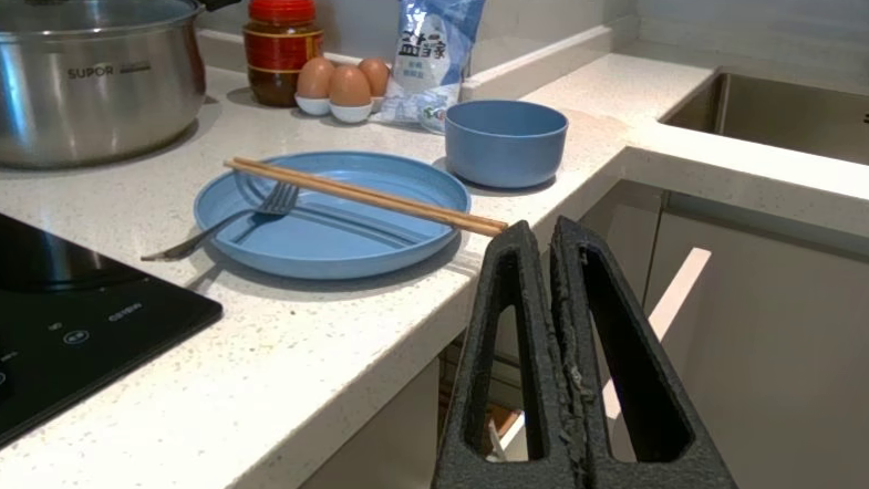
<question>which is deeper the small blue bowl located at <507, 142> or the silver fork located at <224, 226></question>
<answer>the small blue bowl</answer>
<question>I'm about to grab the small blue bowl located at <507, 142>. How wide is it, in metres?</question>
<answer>0.105 metres</answer>
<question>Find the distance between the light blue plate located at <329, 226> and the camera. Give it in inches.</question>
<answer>21.8 inches</answer>
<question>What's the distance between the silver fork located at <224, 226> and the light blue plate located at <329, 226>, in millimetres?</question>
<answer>82 millimetres</answer>
